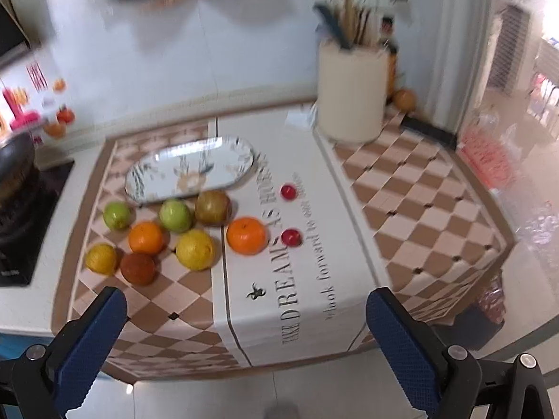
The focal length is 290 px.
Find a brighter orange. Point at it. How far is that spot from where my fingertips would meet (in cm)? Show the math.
Where the fingertips would meet: pixel (247, 286), depth ≈ 12.9 cm
Brighter orange: pixel (246, 233), depth ≈ 45.2 cm
Forward = object depth − fingertip depth = 45.2 − 12.9 = 32.3 cm
Right of the fingertips ≈ 0.0 cm
Down from the fingertips ≈ 0.7 cm
Distance = √(forward² + right² + down²) = √(32.3² + 0.0² + 0.7²) = 32.3 cm
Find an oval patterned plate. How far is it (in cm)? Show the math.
Location: (188, 169)
Opposite edges: (125, 184), (253, 154)
Size in the image = √((253 − 125)² + (184 − 154)²) = 131 px
True size ≈ 28.1 cm
Distance from the camera = focal length × true size ÷ size in the image = 290 × 28.1 ÷ 131 = 62.2 cm
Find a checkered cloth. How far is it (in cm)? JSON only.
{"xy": [167, 336], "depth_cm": 41.6}
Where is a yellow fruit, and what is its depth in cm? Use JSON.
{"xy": [101, 259], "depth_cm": 45.7}
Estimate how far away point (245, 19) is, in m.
0.594
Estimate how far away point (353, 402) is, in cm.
87.6
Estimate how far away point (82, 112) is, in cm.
71.2
